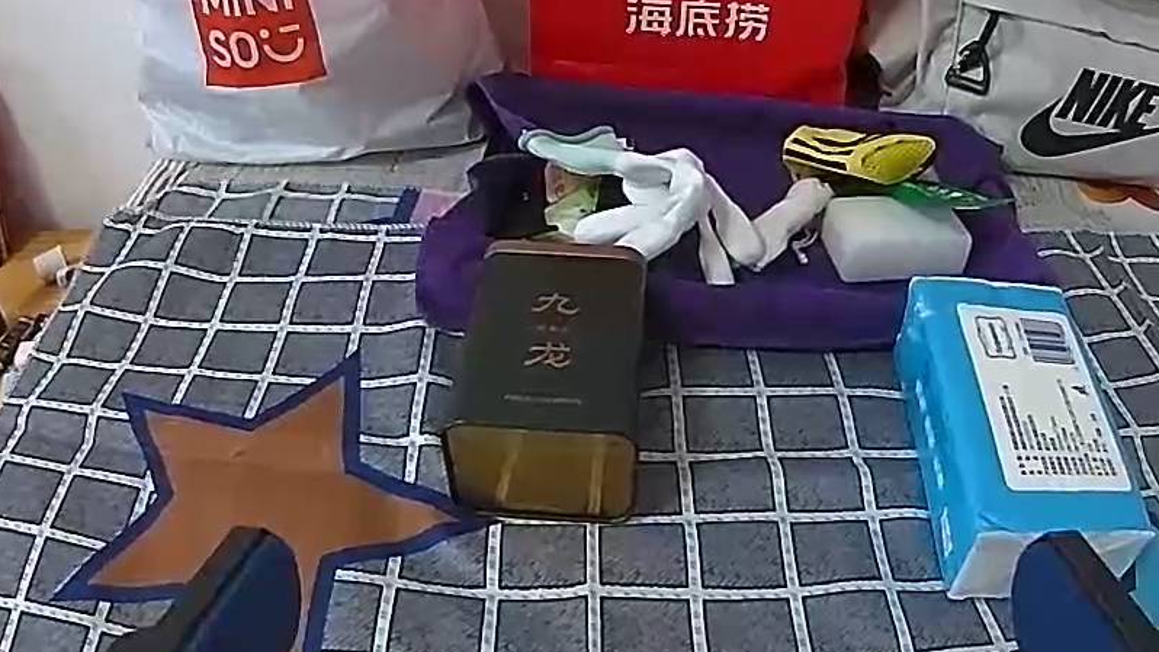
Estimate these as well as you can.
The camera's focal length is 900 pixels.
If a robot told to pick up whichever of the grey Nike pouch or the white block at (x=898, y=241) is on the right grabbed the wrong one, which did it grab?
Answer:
The white block.
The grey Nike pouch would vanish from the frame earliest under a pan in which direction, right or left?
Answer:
Left.
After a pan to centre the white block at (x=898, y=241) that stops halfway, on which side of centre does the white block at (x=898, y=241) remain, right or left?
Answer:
Right.
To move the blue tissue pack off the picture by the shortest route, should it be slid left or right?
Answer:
Right.
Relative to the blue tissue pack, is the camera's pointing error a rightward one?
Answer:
No.
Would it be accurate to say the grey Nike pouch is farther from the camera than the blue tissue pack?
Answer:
Yes.
